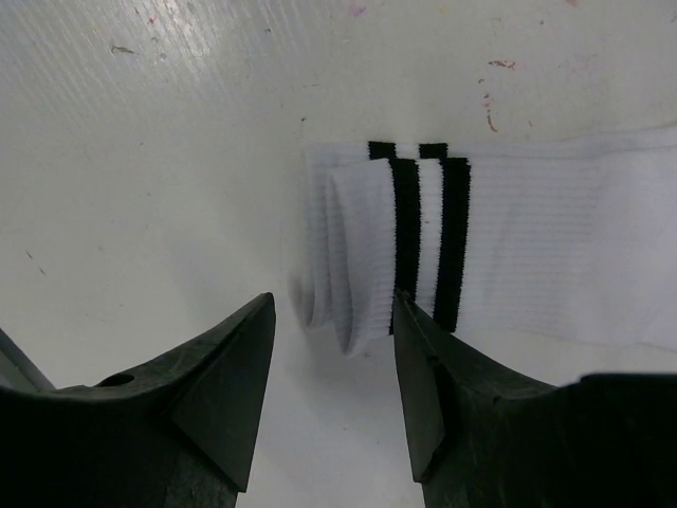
The distance from the camera to the spot at pixel (434,313) is 17.4 cm.
Of the spot at pixel (420,368) and the spot at pixel (527,279), the one sitting further away is the spot at pixel (527,279).
In this image, the spot at pixel (447,273) is behind the spot at pixel (215,470) by roughly 8.2 cm.
The spot at pixel (447,273) and the spot at pixel (215,470) sit about 11.2 cm from each other.
The estimated depth of the spot at pixel (256,308) from the camera is 12.6 cm.
The spot at pixel (434,313) lies at a distance from the spot at pixel (256,308) of about 8.0 cm.
The spot at pixel (72,47) lies at roughly 13.3 cm from the camera.
The spot at pixel (527,279) lies at a distance from the spot at pixel (72,47) of about 18.4 cm.
